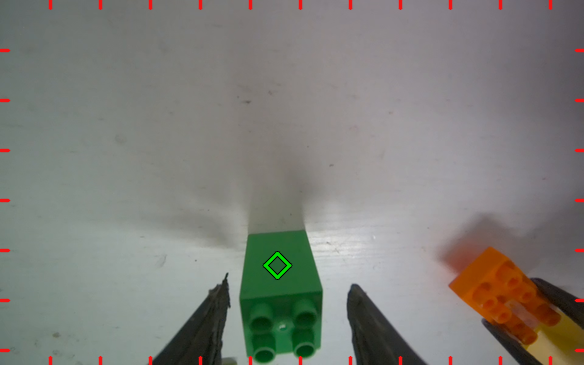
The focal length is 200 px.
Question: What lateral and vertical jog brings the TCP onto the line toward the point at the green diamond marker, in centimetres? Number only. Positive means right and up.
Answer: -0.5, 1.6

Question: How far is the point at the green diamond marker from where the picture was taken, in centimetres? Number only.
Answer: 9.0

